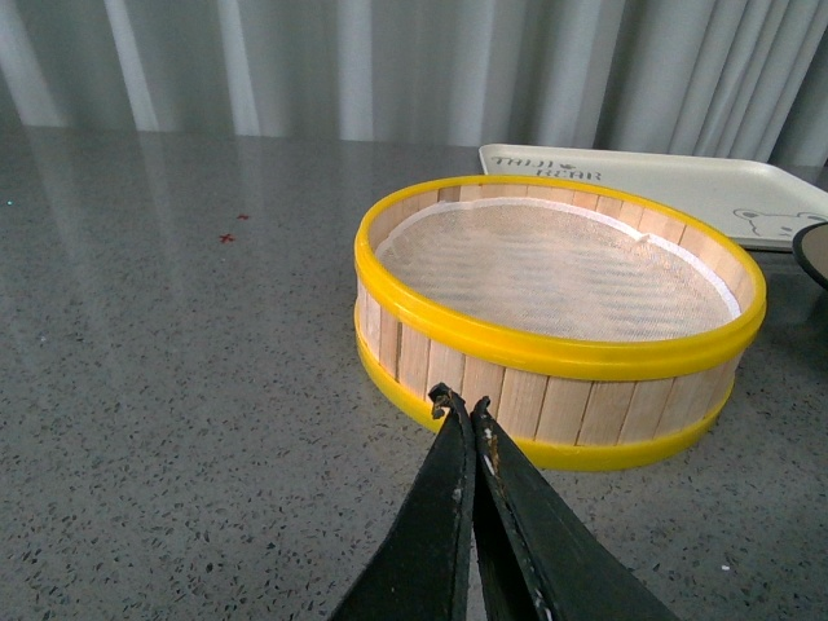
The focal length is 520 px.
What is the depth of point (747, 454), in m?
0.246
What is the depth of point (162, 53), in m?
0.665
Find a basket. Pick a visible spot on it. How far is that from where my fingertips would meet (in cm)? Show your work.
Where the fingertips would meet: at (459, 427), depth ~ 10.2 cm
Basket: at (585, 404), depth ~ 21.4 cm
Forward = object depth - fingertip depth = 21.4 - 10.2 = 11.2 cm
Right of the fingertips ~ 6.2 cm
Down from the fingertips ~ 1.4 cm
Distance = sqrt(forward**2 + right**2 + down**2) = sqrt(11.2**2 + 6.2**2 + 1.4**2) = 12.9 cm
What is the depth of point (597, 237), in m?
0.374
